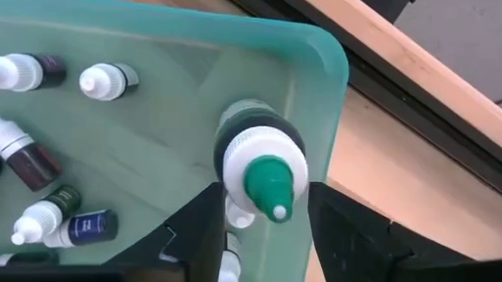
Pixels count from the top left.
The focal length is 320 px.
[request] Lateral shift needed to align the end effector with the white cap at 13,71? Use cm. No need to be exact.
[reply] left: 11
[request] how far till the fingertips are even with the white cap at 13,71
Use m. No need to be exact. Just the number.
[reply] 0.05
